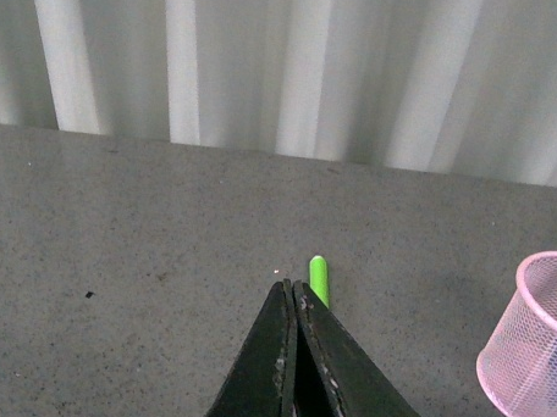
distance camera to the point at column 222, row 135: 644 millimeters.
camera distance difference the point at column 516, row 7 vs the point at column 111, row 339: 169 millimeters.
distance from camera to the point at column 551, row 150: 618 millimeters.
